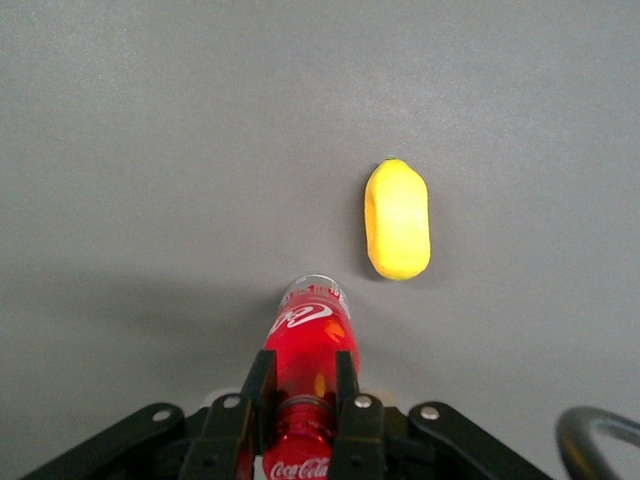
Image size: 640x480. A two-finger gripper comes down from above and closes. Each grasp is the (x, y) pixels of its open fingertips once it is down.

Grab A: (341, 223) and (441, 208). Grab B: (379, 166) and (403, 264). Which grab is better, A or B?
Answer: A

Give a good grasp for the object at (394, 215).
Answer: [[351, 221], [431, 215]]

